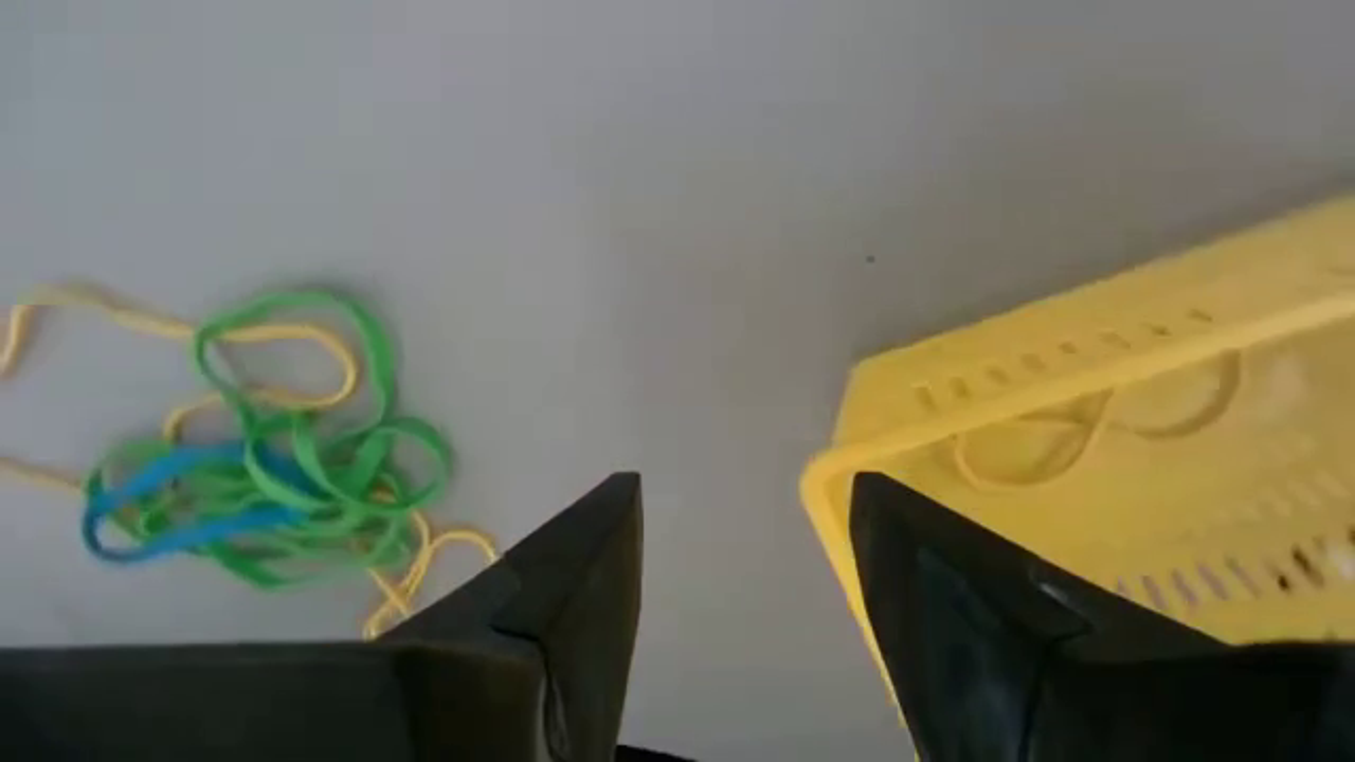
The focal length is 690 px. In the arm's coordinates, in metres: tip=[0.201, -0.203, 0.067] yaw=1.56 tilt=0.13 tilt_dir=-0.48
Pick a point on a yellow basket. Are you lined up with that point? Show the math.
Yellow basket: pixel (1123, 422)
Going straight down, the gripper lands at: (741, 333)
Error right in the image ≈ 0.096 m
Error up in the image ≈ -0.018 m
Image right, in the arm's axes = (cos(yaw), sin(yaw)) = (cos(1.56), sin(1.56)) = (0.011, 1.000)
Image up, in the arm's axes = (-sin(yaw), cos(yaw)) = (-1.000, 0.011)
Move = error right × image right + error up × image up = 0.096 × (0.011, 1.000) + (-0.018) × (-1.000, 0.011) = (0.019, 0.096) m
Target = tip + move = (0.201, -0.203) + (0.019, 0.096) = (0.220, -0.107) m
Distance to move = √(0.019² + 0.096²) = 0.098 m
Lined up (within 0.02 m)? 0.098 ≥ 0.02, so no
